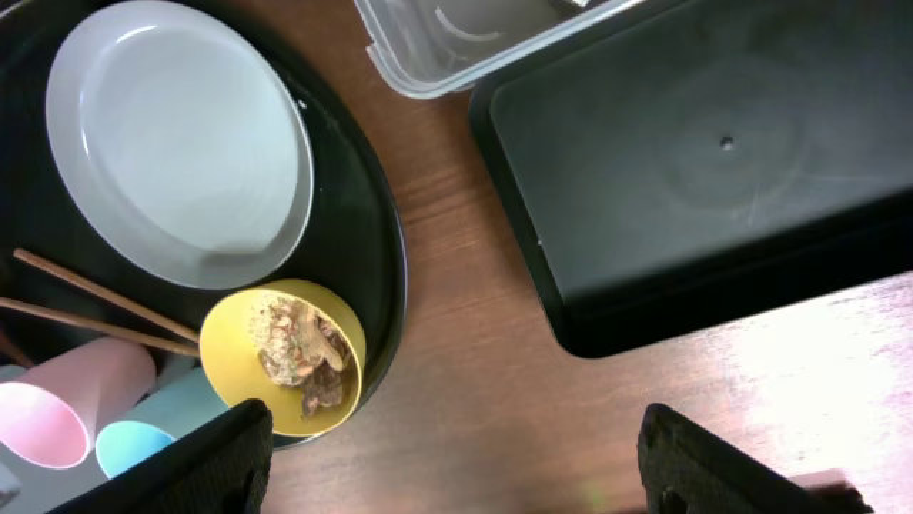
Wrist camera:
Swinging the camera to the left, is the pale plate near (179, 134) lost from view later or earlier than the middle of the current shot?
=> later
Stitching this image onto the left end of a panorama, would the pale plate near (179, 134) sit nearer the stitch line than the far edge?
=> no
